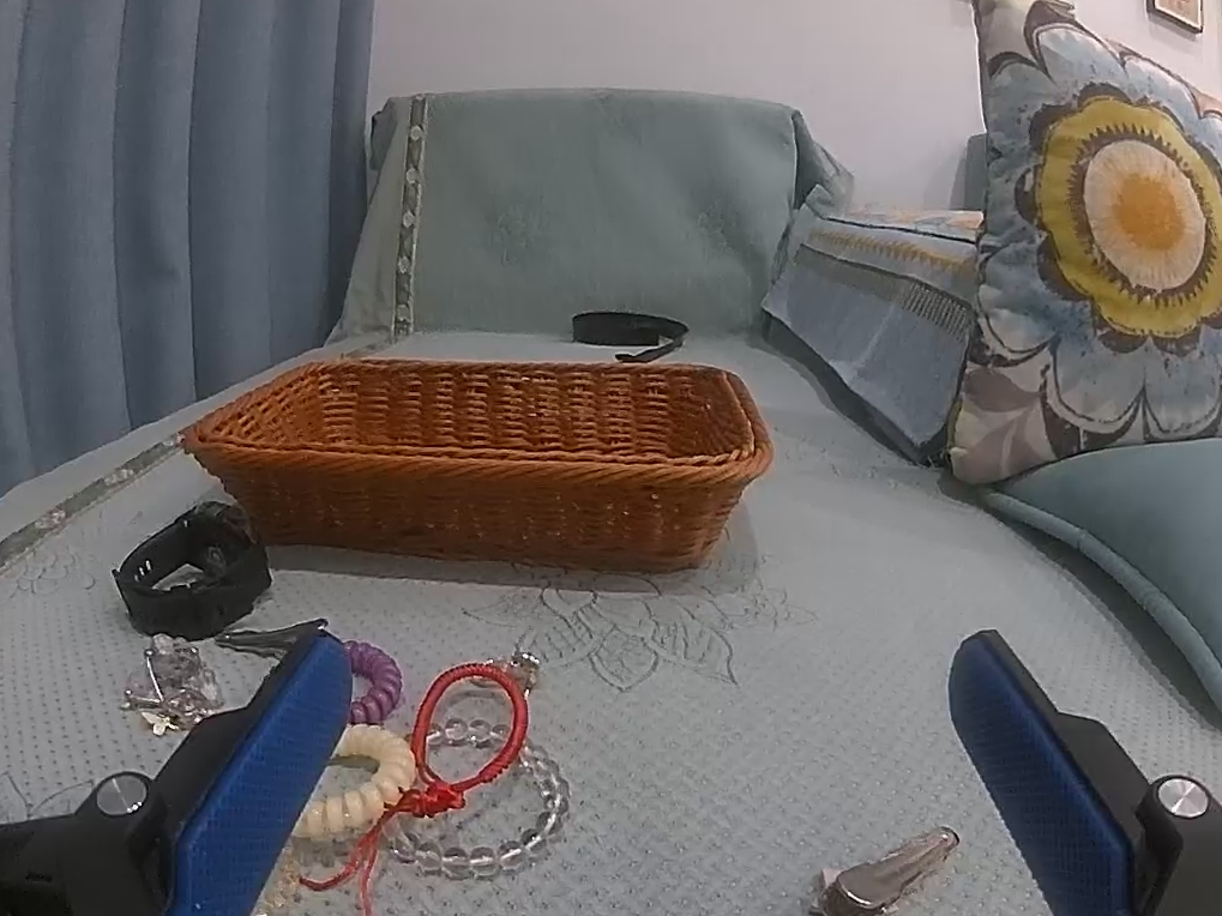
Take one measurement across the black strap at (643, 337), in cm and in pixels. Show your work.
Real size ≈ 17.3 cm
Endpoints: (572, 333), (682, 340)
Size in pixels = sqrt((682 - 572)^2 + (340 - 333)^2) = 110 px
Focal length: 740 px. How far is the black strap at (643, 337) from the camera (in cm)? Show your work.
Depth = focal length * real size / size in pixels = 740 * 17.3 / 110 = 116.4 cm
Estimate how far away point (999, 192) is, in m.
0.455
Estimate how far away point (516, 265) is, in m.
1.229
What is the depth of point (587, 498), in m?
0.313
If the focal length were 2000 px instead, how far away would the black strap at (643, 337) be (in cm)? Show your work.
Depth = focal length * real size / size in pixels = 2000 * 17.3 / 110 = 314.5 cm
